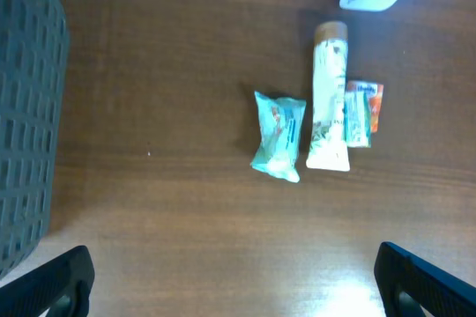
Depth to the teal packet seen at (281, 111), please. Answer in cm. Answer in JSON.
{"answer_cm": 39.0}
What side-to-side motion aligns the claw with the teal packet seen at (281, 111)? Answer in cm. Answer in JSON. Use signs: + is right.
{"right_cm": 6.1}
